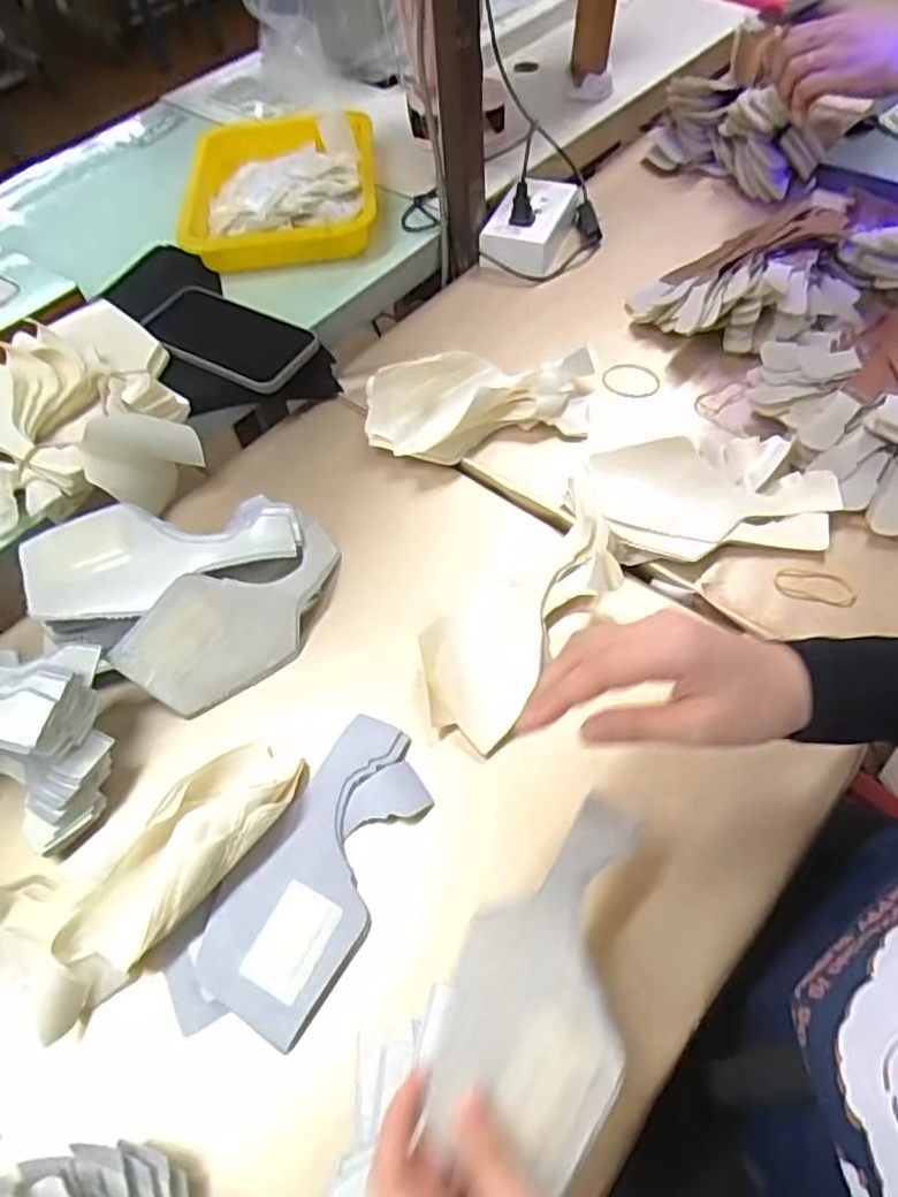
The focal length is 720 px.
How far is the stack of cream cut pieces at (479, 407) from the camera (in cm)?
62.0
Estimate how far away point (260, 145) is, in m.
0.772
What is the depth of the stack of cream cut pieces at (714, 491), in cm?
55.6
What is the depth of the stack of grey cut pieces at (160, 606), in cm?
51.9
